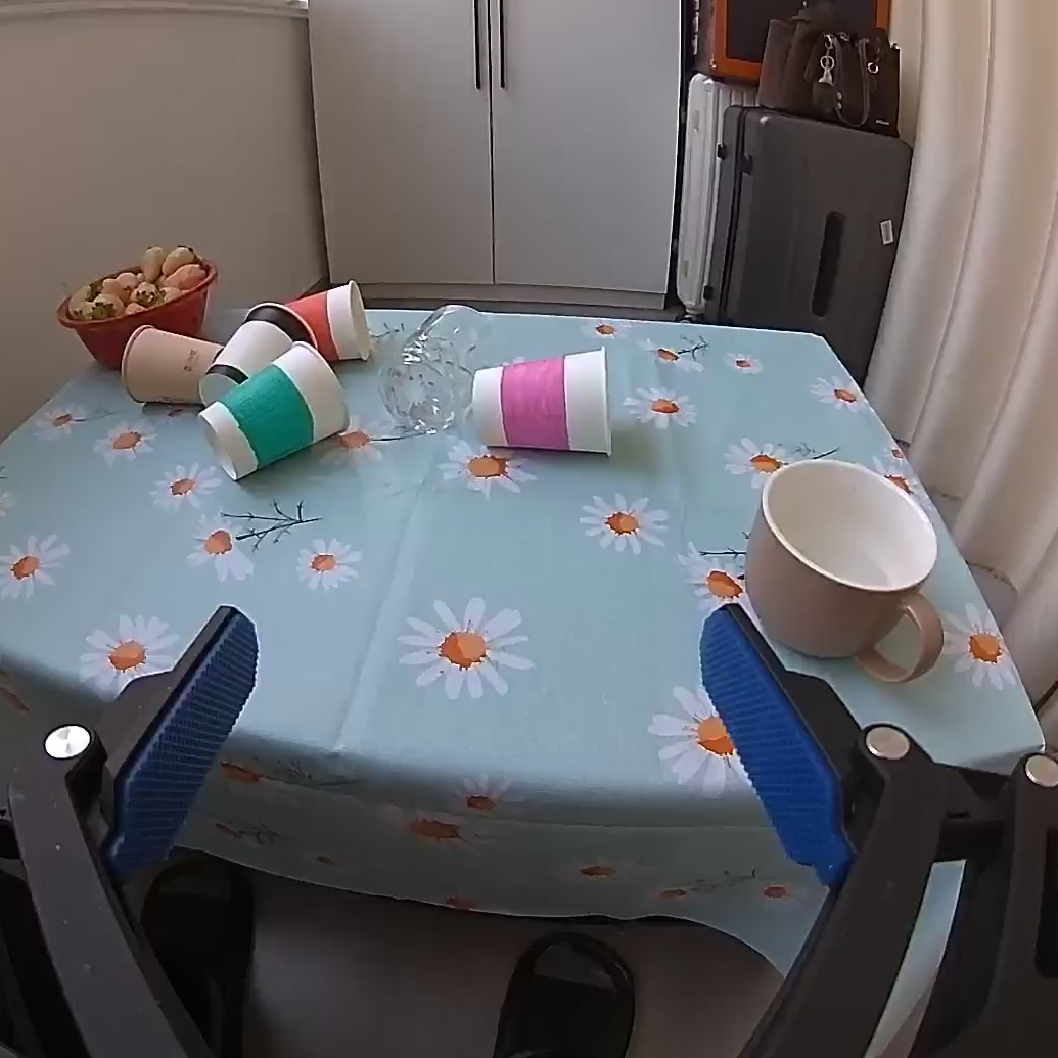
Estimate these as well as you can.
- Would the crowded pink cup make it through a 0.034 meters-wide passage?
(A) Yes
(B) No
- (B) No
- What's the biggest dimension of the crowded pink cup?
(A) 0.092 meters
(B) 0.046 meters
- (A) 0.092 meters
